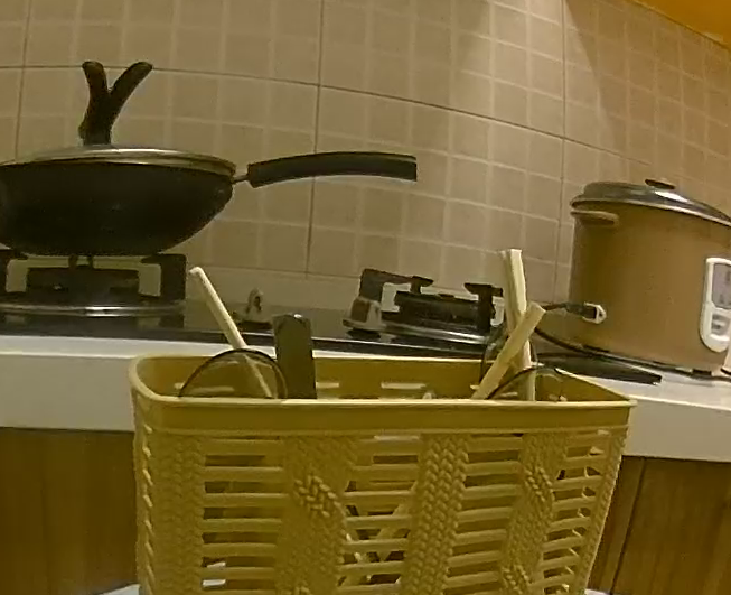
Input: Point (727, 412) vs point (358, 49): is the first one nearer the camera? (yes/no)
Output: Yes
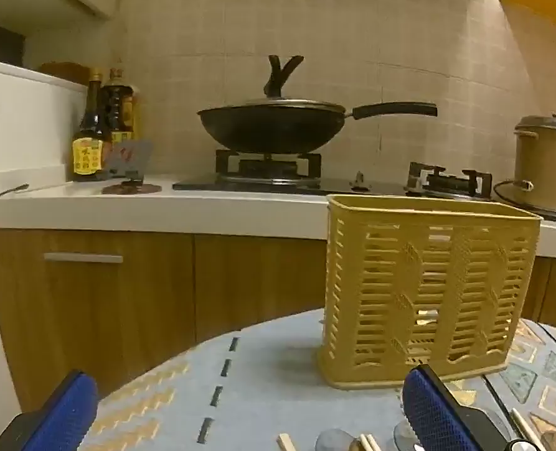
Input: Point (131, 160) vs point (483, 97): is the first one nearer the camera? (yes/no)
Output: Yes
